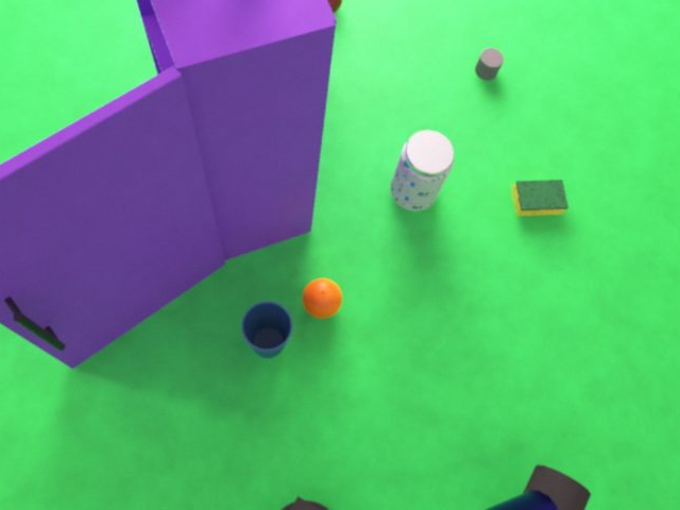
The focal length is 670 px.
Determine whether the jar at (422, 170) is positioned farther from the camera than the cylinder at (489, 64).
No
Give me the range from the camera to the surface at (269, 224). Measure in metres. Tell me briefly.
About 1.108 meters from the camera.
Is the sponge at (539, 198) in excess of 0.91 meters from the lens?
Yes
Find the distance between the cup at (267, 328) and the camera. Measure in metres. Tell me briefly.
1.143 meters.
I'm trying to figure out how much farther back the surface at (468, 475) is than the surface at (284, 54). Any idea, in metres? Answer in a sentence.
The surface at (468, 475) is farther by 0.395 meters.
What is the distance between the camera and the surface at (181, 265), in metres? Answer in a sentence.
Its depth is about 1.043 meters.
